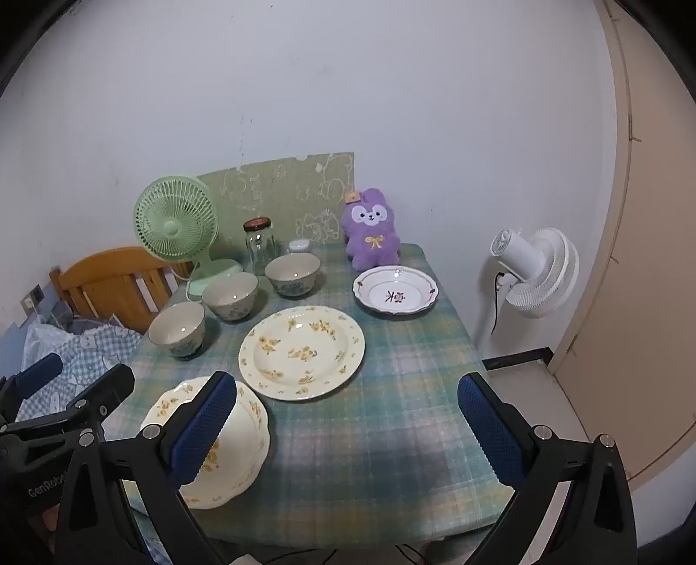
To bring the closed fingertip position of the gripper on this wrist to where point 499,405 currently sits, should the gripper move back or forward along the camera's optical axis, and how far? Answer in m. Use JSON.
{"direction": "back", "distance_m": 0.048}

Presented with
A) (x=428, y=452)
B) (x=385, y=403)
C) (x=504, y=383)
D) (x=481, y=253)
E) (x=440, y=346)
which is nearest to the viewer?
(x=428, y=452)

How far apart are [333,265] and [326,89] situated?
47.6 centimetres

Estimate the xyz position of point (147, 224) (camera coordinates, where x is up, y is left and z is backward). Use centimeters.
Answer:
(16.4, 44.7, -46.5)

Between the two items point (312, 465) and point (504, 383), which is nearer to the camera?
point (312, 465)

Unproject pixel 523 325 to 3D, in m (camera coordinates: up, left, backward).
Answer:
(-0.129, -0.824, -1.044)

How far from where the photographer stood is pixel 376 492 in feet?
0.827

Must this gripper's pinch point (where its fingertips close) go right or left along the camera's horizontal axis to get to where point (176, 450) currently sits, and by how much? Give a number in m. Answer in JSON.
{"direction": "left", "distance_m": 0.053}

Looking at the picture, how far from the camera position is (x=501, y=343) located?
1.098 meters

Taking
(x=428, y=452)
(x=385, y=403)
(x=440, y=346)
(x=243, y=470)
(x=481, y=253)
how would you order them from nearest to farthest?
(x=243, y=470)
(x=428, y=452)
(x=385, y=403)
(x=440, y=346)
(x=481, y=253)

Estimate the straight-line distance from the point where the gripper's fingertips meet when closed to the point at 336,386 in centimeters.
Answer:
23.9

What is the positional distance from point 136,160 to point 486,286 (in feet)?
4.227

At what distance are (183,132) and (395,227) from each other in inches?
27.49

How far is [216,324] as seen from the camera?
533 millimetres

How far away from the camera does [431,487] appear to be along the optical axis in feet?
0.813

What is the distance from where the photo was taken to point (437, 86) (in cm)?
52.0

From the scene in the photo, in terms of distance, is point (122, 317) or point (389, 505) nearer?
point (389, 505)

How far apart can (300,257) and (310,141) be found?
31.6cm

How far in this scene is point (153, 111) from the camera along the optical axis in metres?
0.487

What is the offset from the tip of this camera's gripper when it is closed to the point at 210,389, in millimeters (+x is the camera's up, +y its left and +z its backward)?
(0, 55, 37)

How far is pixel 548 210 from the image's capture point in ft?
2.349

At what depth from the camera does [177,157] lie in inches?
23.39

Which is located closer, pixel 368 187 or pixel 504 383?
pixel 368 187

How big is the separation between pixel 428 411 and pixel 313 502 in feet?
0.649

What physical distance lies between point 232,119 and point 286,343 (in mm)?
603

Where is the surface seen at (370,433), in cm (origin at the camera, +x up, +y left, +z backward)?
(-17.9, -3.2, -32.2)

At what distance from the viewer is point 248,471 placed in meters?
0.255
